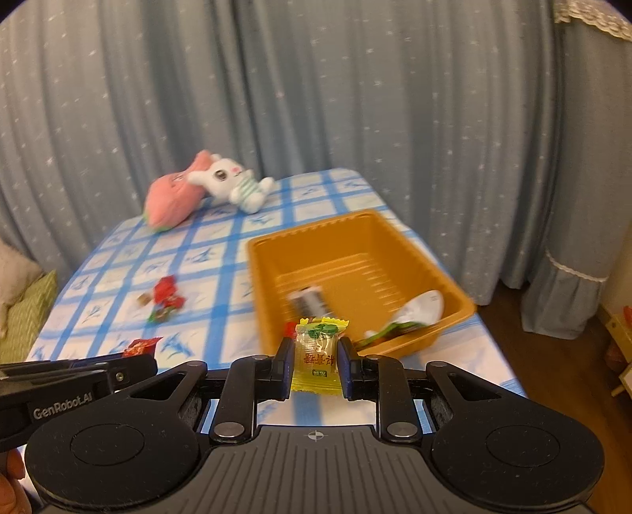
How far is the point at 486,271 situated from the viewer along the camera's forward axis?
1155mm

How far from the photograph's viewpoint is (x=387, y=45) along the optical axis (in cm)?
65.8

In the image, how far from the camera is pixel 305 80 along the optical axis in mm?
746

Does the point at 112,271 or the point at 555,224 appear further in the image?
the point at 555,224

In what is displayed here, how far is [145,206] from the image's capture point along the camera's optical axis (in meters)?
0.64

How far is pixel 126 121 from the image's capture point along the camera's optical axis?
69.8 centimetres

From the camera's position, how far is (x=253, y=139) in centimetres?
80.5

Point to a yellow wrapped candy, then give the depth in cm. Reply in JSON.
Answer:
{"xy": [319, 354], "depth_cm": 13.1}

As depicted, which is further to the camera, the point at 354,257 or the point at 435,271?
the point at 354,257

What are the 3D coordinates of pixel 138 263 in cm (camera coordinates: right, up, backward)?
(-39.3, 2.4, -57.3)

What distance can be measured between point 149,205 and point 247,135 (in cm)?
35.3

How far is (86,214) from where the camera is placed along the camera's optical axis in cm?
83.9

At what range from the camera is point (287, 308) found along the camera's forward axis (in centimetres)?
40.0

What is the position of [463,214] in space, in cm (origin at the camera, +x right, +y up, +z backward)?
(60.1, 24.3, -107.9)

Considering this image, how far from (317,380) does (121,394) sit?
89 mm

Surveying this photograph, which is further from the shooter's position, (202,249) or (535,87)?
(535,87)

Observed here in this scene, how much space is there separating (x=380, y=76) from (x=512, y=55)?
0.51m

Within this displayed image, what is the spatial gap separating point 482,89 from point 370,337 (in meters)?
0.99
